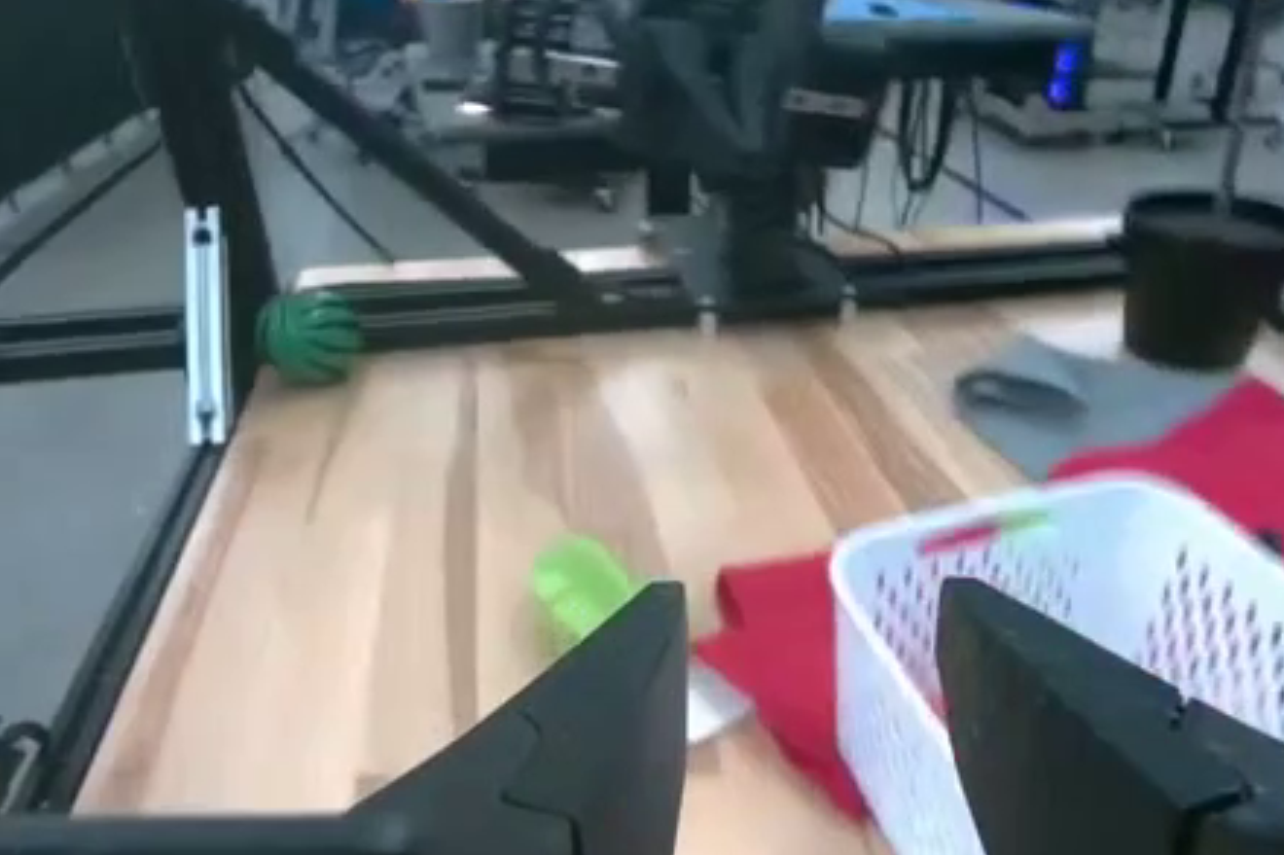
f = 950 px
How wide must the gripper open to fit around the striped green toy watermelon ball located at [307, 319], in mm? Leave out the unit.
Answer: 58
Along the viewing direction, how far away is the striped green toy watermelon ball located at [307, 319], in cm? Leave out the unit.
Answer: 58.7
